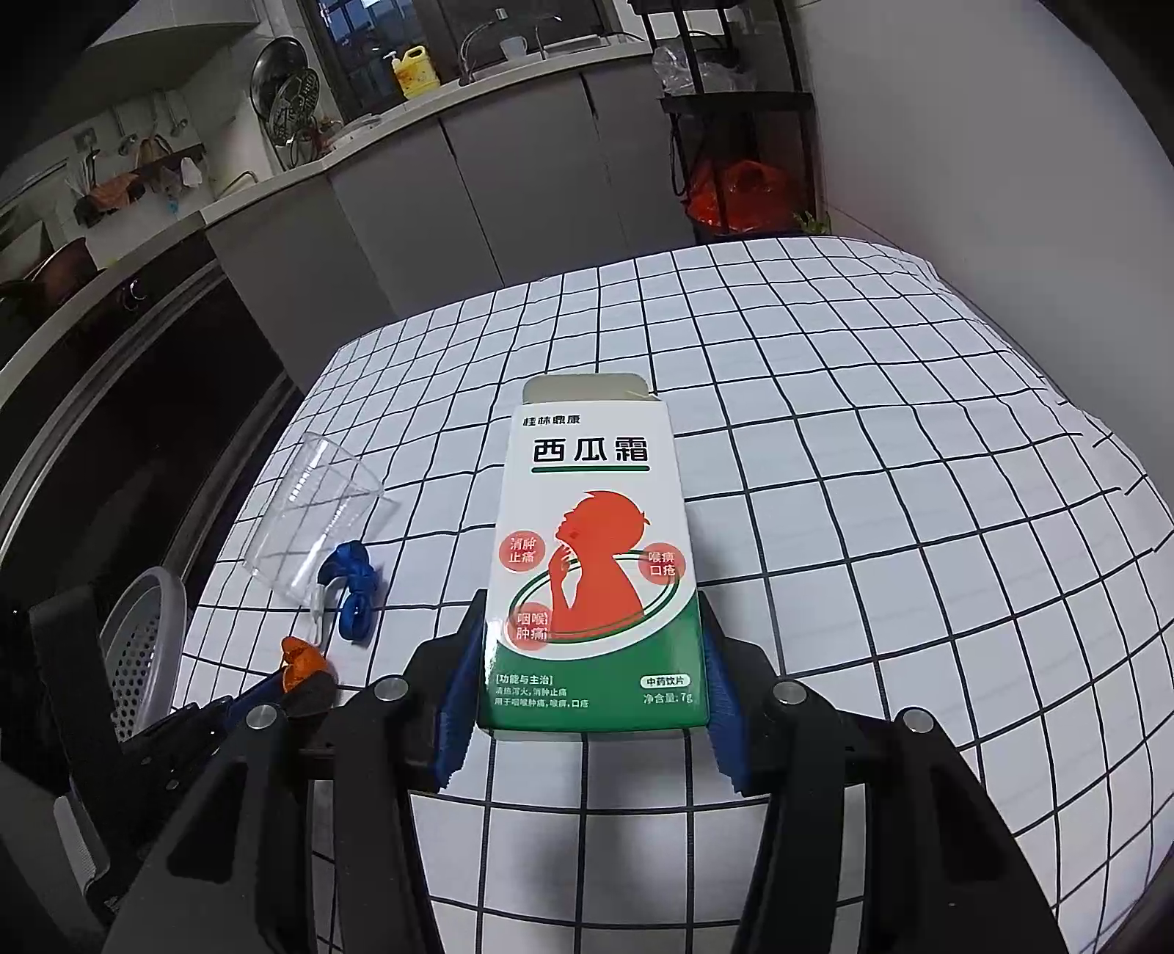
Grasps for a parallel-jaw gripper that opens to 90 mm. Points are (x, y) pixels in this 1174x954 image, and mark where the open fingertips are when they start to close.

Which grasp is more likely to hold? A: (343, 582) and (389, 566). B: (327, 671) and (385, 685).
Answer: A

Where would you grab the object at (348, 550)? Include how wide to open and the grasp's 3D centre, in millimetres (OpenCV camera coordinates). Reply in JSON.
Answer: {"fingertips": [[341, 597], [390, 592]], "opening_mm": 37, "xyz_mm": [-125, 52, 224]}

